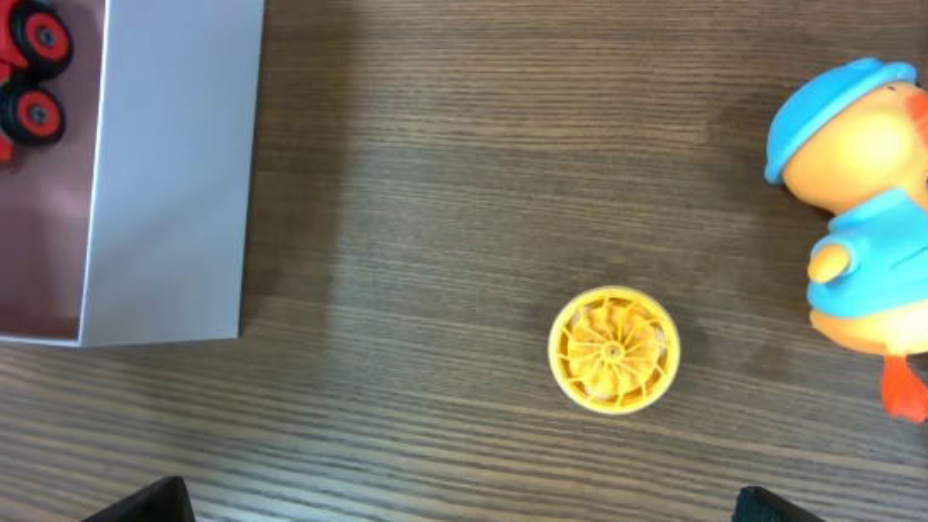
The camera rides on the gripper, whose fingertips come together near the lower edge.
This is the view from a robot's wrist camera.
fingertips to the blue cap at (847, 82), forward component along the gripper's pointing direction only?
13.1 cm
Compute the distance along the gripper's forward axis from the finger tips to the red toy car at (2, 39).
23.4 cm
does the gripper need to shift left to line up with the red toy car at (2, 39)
Yes
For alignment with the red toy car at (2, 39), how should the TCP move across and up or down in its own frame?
Left: 23.9 cm and up: 7.8 cm
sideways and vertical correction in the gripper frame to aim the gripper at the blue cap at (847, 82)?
Right: 12.8 cm and up: 6.3 cm
